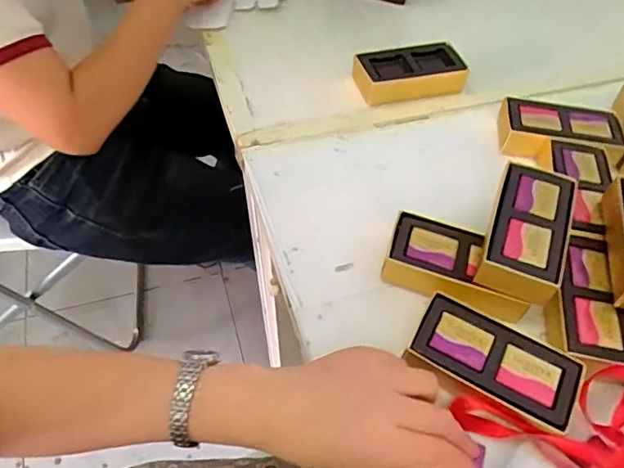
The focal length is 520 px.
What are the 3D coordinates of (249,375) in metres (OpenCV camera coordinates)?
(-0.040, 0.092, 0.337)

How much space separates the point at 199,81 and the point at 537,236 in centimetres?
71.2

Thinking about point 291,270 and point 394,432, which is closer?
point 394,432

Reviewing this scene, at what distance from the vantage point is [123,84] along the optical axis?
54.8cm

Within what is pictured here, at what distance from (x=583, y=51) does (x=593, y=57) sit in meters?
0.015

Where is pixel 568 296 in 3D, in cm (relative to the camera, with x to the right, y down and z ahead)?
(19.6, 4.8, 39.8)

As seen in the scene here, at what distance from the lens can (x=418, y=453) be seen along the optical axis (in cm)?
30.9

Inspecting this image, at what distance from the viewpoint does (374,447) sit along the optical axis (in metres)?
0.309

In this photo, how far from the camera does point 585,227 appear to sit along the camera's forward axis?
0.442 meters

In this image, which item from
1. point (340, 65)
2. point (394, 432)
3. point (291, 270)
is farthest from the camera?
point (340, 65)

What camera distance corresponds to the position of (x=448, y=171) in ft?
1.681

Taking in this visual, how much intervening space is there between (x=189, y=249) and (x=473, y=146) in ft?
1.613

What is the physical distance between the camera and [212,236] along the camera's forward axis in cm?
82.9

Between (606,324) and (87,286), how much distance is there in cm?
119.4

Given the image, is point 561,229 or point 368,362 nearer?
point 368,362

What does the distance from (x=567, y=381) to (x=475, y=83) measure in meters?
0.381

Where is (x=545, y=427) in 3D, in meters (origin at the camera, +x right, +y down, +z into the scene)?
(0.154, 0.127, 0.343)

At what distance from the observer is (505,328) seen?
38.2cm

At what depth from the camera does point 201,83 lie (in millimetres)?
937

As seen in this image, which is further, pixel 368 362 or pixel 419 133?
pixel 419 133

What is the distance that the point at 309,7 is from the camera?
693mm

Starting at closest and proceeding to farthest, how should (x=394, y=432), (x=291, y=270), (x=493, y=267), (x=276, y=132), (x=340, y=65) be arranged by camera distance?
(x=394, y=432) < (x=493, y=267) < (x=291, y=270) < (x=276, y=132) < (x=340, y=65)

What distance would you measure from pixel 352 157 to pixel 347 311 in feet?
0.572
